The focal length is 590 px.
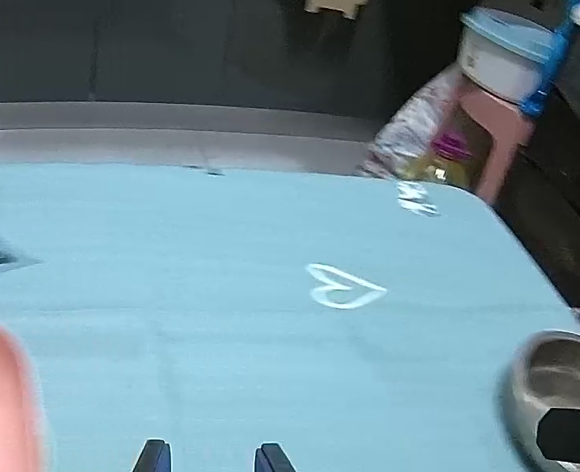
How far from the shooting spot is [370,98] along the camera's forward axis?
1659mm

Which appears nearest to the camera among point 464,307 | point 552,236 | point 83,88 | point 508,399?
point 508,399

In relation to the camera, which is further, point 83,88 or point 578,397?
point 83,88

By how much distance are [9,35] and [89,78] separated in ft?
0.767

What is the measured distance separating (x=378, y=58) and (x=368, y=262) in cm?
130.2

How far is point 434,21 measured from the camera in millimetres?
1549

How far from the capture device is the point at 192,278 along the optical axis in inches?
13.48

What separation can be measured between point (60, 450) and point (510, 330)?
289mm

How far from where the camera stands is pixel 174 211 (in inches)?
15.52

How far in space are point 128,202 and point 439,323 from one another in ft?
0.716

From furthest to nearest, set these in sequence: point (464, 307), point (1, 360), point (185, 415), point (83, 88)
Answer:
1. point (83, 88)
2. point (464, 307)
3. point (185, 415)
4. point (1, 360)

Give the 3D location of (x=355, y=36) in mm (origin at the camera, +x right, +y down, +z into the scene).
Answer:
(184, -535, 1527)

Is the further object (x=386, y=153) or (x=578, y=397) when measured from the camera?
(x=386, y=153)

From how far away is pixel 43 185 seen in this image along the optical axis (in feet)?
1.269

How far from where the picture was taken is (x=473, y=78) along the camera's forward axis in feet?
3.745

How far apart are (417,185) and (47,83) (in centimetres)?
116.5

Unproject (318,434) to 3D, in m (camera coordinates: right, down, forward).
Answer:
(0.015, 0.093, 0.272)

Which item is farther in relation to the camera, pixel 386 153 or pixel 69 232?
pixel 386 153

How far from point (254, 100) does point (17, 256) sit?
1305 mm

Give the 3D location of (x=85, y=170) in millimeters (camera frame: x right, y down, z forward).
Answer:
(-147, -50, 413)

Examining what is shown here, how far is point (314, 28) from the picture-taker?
1.487m

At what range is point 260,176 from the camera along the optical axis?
46.0 centimetres

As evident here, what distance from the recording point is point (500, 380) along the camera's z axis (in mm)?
335
